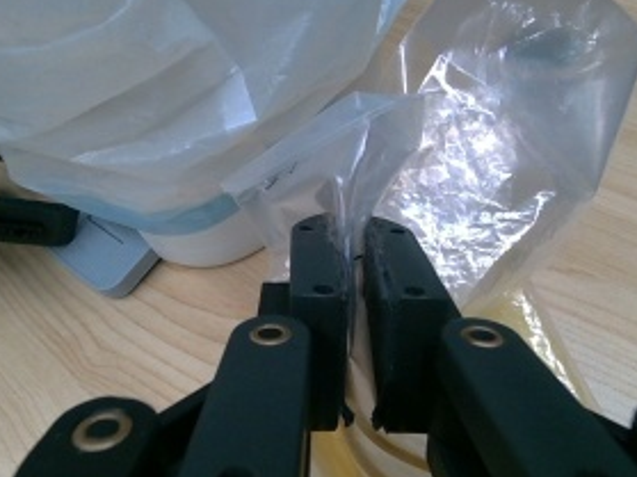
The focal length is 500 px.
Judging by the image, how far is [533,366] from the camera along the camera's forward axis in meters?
0.07

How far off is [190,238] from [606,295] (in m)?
0.19

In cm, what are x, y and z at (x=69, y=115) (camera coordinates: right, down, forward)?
(-7.5, -3.7, 14.8)

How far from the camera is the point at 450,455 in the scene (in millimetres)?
73

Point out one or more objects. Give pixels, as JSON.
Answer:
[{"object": "clear plastic bag", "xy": [496, 140]}]

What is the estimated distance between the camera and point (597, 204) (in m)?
0.26

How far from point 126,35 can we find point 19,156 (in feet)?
0.30

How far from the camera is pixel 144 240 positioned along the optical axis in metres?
0.26

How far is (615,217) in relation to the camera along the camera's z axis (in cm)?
25.0

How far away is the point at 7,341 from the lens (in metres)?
0.25

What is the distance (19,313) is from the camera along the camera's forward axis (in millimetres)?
258

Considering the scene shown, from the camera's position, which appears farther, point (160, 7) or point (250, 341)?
point (160, 7)

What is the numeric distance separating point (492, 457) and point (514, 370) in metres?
0.01

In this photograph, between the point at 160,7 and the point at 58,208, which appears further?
the point at 58,208

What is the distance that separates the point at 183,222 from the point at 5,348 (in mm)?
123

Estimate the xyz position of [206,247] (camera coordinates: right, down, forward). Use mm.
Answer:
(-54, 4, 240)

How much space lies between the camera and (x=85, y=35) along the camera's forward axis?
0.405 ft

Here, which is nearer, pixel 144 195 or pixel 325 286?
pixel 325 286
